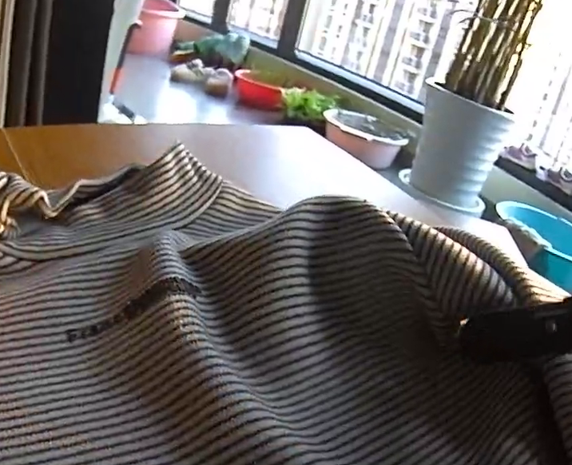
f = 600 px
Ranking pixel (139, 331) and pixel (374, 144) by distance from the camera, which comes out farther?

pixel (374, 144)

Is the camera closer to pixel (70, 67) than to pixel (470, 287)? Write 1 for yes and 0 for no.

0

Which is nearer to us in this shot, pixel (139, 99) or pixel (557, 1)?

pixel (557, 1)

